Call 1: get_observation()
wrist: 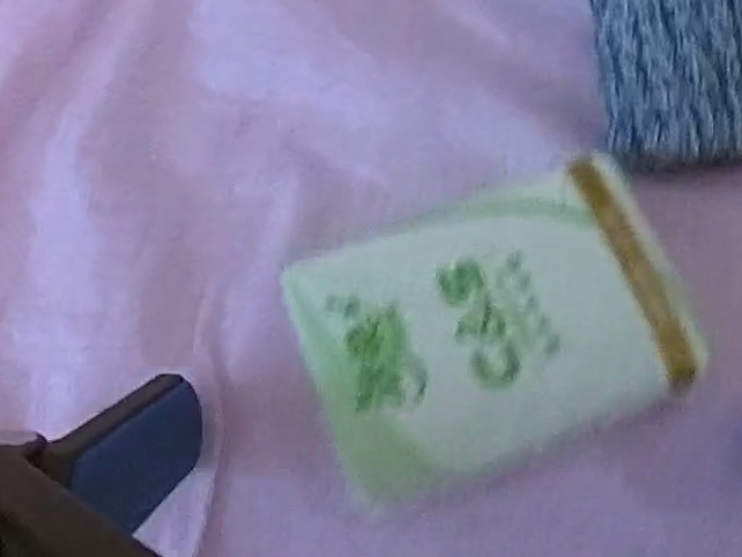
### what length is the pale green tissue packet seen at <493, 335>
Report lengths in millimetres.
63

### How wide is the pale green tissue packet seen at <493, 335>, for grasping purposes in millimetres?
45

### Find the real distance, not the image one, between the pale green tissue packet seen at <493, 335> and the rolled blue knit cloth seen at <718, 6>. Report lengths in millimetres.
76

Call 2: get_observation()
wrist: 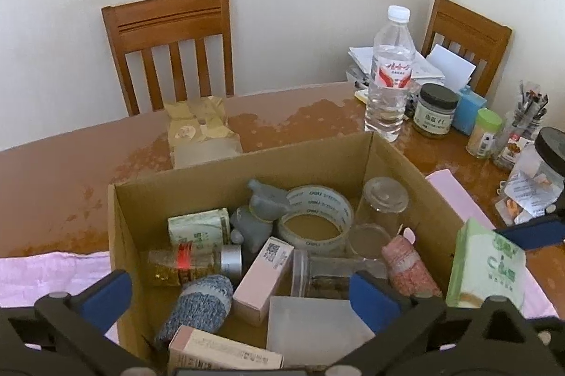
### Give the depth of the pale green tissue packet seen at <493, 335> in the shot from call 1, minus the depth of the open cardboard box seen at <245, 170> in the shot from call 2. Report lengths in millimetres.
-207

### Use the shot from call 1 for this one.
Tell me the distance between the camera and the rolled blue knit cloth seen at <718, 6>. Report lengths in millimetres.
158

